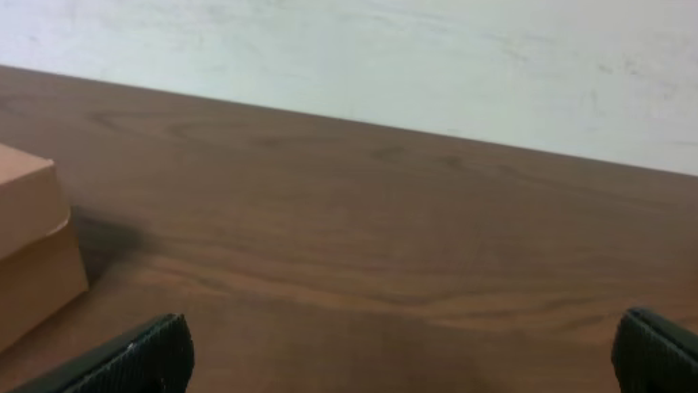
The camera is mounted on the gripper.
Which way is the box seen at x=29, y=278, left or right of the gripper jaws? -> left
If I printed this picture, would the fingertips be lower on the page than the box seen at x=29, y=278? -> yes
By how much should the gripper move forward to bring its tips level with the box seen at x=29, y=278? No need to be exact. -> 5 inches
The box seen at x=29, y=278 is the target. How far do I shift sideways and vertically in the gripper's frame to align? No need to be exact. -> left by 8 inches / down by 3 inches
